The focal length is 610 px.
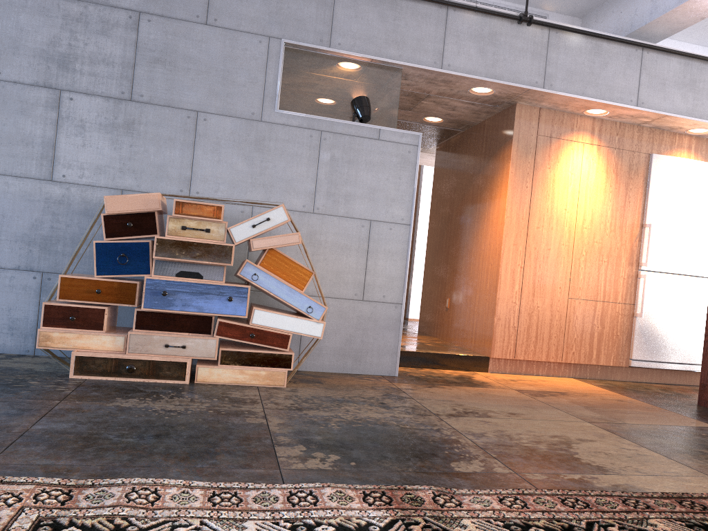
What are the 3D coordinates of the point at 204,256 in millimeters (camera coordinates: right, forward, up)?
(-1203, 4191, 151)

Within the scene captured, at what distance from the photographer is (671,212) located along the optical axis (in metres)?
6.52

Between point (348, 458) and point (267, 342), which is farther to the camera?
point (267, 342)

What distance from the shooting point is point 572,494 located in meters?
2.59

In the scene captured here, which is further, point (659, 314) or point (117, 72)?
point (659, 314)

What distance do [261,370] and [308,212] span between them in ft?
4.83

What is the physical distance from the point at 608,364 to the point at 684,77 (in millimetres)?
2965

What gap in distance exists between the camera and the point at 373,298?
5.30 metres

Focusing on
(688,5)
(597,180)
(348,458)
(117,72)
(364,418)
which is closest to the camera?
(348,458)

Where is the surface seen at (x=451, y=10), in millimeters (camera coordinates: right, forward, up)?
(631, 5405, 2367)

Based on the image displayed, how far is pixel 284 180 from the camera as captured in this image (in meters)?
5.08

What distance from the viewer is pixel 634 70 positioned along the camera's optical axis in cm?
587

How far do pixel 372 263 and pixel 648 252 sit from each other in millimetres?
3109

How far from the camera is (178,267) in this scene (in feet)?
13.9

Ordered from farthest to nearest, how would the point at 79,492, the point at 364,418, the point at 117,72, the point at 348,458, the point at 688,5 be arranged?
the point at 688,5, the point at 117,72, the point at 364,418, the point at 348,458, the point at 79,492

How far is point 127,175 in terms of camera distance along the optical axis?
15.7 ft

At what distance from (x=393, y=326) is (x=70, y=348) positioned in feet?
8.29

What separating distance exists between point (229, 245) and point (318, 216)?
1.11 metres

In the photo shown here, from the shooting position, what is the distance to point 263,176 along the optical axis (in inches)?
198

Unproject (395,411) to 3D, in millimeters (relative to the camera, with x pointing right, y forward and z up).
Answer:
(103, 3959, -854)

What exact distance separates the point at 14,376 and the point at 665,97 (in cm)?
600

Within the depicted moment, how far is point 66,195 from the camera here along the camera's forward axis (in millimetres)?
4679
